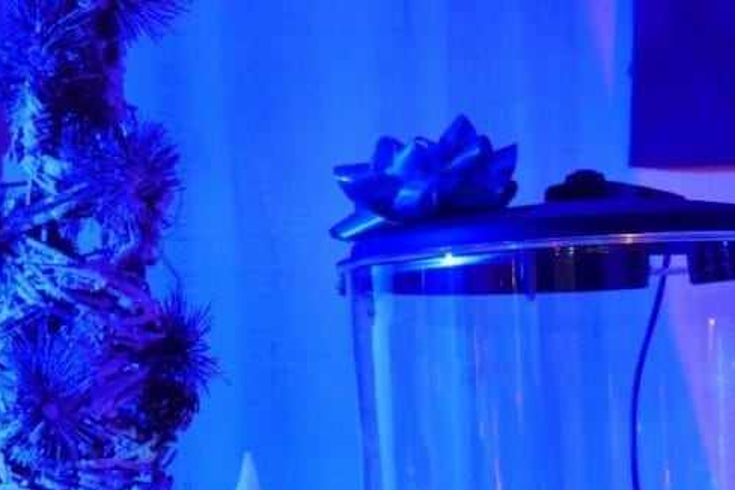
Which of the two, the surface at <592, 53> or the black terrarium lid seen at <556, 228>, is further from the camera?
The surface at <592, 53> is more distant.

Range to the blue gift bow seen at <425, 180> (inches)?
41.6 inches.

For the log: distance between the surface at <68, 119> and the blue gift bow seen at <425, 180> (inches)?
Looks like 6.3 inches.

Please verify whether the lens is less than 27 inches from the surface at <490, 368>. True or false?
false

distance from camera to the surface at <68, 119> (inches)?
Around 42.9 inches.

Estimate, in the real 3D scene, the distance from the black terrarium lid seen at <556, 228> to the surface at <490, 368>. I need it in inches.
I'd say 3.8 inches.

